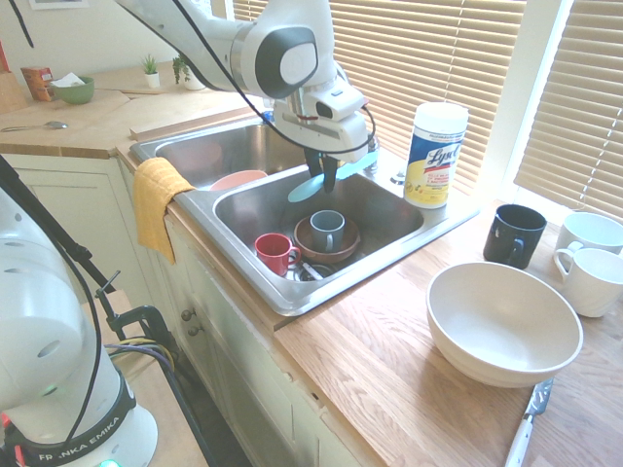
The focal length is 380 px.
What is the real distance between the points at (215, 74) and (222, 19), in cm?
6.7
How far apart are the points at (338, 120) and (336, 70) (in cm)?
7.7
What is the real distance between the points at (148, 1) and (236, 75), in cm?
12.2
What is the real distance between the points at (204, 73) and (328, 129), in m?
0.20
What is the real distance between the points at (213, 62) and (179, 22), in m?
0.06
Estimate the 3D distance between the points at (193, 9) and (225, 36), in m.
0.06
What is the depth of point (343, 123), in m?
0.57
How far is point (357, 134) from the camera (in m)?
0.58
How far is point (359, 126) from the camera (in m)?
0.58
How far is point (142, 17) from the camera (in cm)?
44.9
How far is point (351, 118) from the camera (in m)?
0.57
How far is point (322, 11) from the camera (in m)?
0.51
